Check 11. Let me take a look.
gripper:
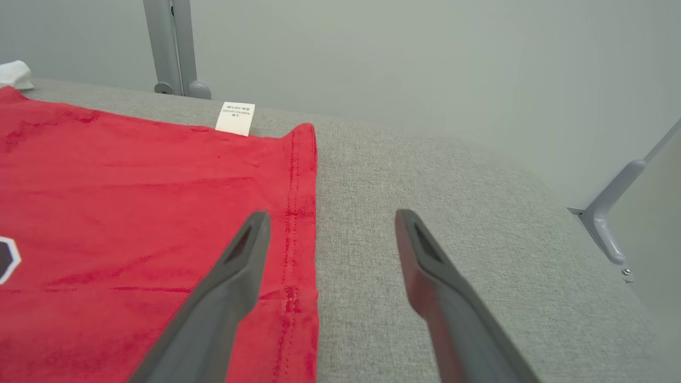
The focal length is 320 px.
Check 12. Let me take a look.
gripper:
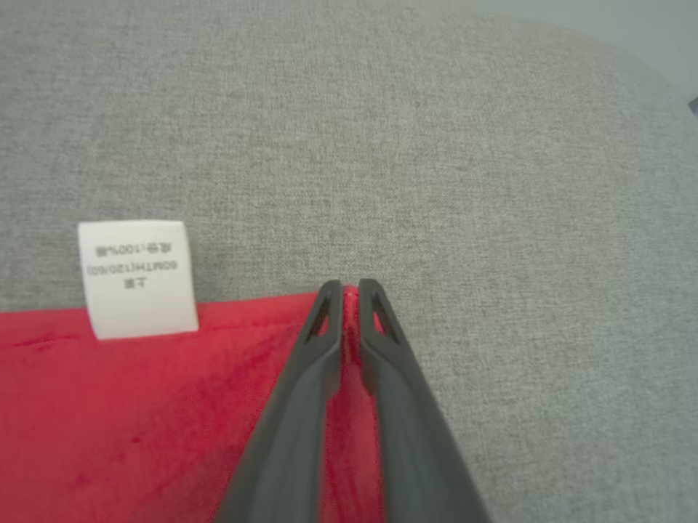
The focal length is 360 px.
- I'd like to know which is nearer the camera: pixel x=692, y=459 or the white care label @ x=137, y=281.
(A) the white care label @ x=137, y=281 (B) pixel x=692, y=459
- A
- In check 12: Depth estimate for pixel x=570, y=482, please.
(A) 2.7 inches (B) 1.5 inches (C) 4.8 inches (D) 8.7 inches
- C
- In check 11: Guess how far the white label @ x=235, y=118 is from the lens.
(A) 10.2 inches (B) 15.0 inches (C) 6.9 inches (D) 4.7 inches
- A
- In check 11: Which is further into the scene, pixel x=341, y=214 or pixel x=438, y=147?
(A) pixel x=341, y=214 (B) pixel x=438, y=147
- B
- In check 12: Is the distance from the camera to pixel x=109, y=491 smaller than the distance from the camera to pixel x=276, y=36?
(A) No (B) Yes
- B
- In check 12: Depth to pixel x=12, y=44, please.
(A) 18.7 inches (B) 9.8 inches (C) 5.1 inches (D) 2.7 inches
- C
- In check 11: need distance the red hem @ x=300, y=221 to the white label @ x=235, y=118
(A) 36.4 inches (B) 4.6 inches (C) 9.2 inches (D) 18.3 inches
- B
